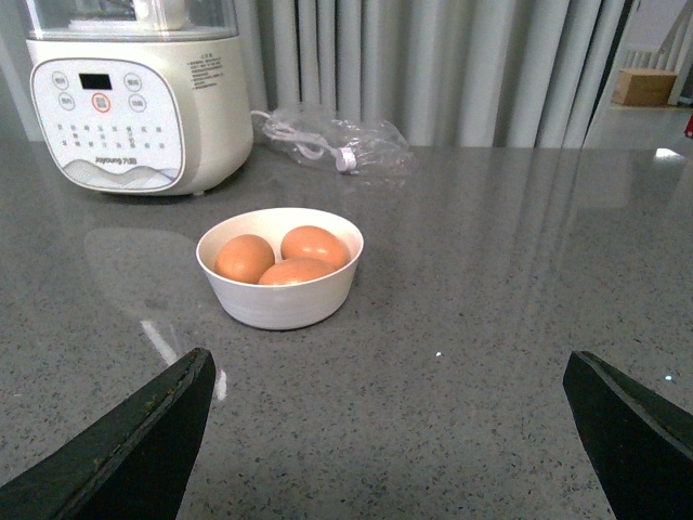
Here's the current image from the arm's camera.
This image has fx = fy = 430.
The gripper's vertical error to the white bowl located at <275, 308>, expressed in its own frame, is 9.3 cm down.
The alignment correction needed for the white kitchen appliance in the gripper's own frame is 20.7 cm to the left and 0.6 cm up.
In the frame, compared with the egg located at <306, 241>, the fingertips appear lower.
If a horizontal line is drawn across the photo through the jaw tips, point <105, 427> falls below it.
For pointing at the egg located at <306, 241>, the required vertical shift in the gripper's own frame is down.
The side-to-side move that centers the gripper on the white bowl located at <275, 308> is 5.4 cm to the left.
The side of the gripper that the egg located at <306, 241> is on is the left.
